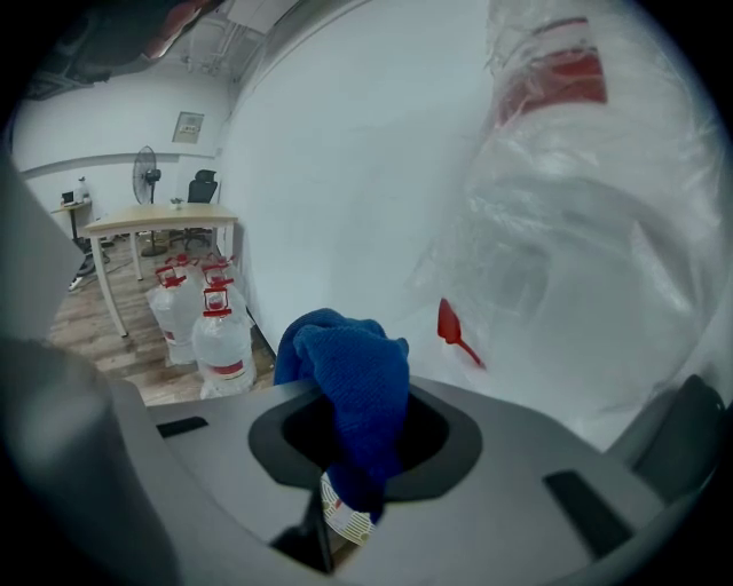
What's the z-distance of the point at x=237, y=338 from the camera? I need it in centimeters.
The depth is 62.0 centimeters.

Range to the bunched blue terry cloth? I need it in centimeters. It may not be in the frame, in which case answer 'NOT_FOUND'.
Its depth is about 6.9 centimeters.

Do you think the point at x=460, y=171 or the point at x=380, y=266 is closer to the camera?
That would be the point at x=460, y=171.

